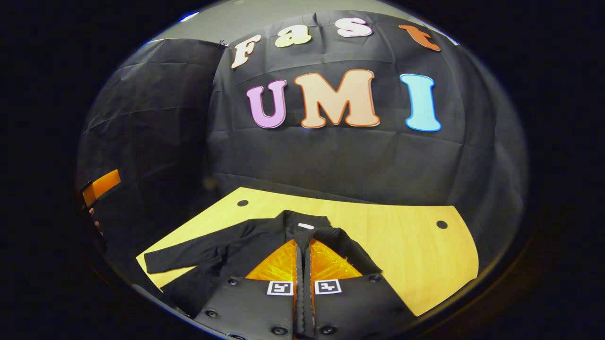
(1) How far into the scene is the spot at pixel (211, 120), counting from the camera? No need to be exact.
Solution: 96 centimetres
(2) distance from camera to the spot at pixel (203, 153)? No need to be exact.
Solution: 100 centimetres
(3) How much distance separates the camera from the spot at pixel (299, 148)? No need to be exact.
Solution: 76 centimetres
